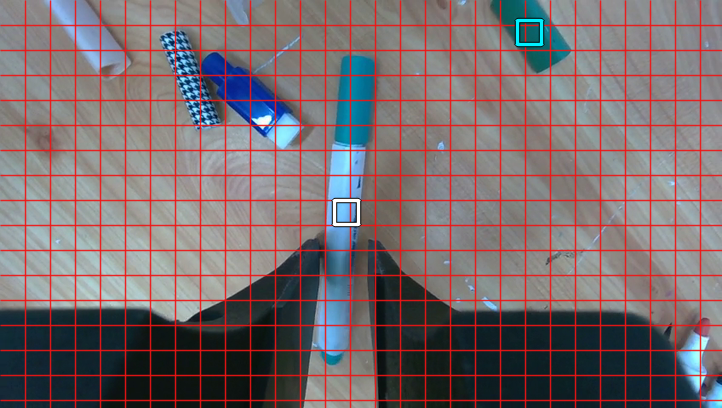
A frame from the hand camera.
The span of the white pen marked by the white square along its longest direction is 13 cm.
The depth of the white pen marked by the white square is 14 cm.
